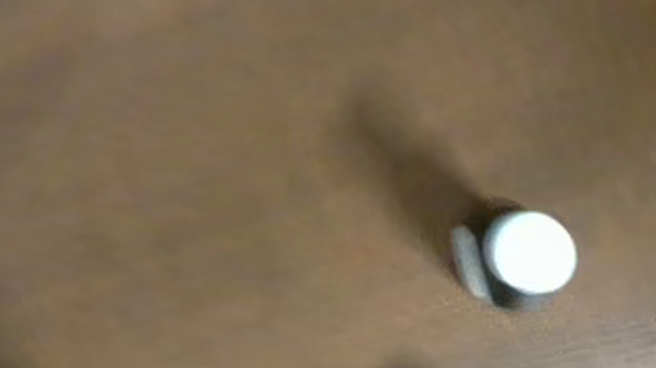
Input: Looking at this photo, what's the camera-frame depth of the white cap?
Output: Roughly 26.7 centimetres.
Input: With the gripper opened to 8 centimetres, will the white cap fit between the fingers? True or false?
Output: True
